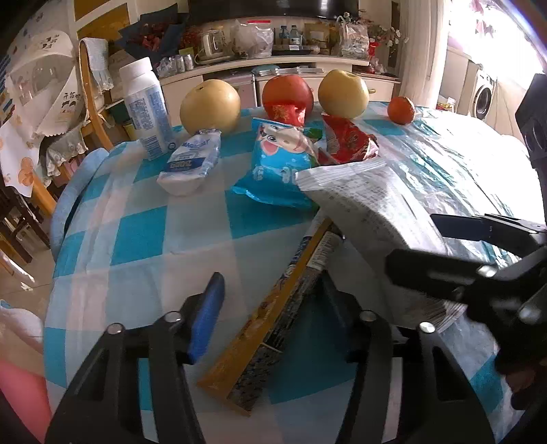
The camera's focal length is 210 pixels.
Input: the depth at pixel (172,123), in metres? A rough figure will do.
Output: 1.07 m
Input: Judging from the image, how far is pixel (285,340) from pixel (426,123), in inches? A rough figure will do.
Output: 18 in
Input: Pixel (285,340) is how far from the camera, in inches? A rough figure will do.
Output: 4 in
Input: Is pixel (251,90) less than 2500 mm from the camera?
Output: yes
